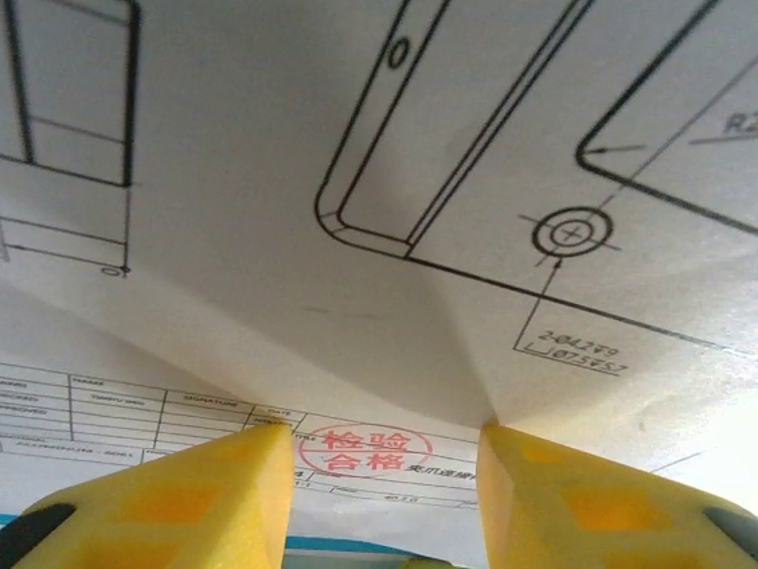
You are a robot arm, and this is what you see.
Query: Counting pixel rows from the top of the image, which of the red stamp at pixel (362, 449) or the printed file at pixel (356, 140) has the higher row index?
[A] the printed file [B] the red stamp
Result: B
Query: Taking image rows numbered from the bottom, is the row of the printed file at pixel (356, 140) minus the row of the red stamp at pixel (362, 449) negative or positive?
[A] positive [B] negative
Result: A
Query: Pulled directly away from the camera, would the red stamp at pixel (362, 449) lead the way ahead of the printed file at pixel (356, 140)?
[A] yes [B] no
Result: A
